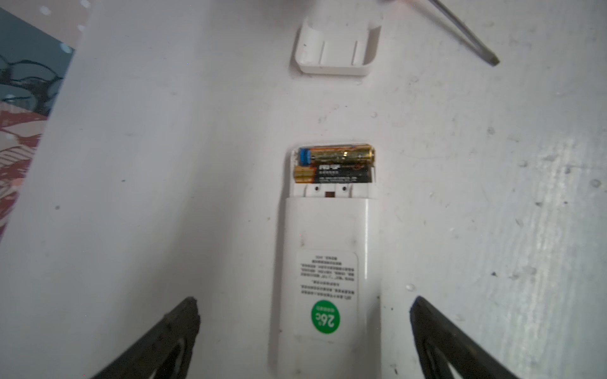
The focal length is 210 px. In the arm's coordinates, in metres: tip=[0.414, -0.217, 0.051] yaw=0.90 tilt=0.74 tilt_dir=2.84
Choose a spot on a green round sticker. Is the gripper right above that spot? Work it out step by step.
Green round sticker: pixel (325, 315)
Spot straight below the gripper: (312, 296)
Offset right in the picture ≈ 0.008 m
Offset up in the picture ≈ -0.008 m
Picture right, in the arm's axes = (cos(yaw), sin(yaw)) = (cos(0.90), sin(0.90)) = (0.622, 0.783)
Picture up, in the arm's axes = (-sin(yaw), cos(yaw)) = (-0.783, 0.622)
Move = offset right * picture right + offset up * picture up = 0.008 * (0.622, 0.783) + (-0.008) * (-0.783, 0.622) = (0.011, 0.001) m
Goal = tip + move = (0.414, -0.217) + (0.011, 0.001) = (0.425, -0.216) m
Distance to move = sqrt(0.011^2 + 0.001^2) = 0.011 m
Lined up (within 0.02 m)? 0.011 < 0.02, so yes
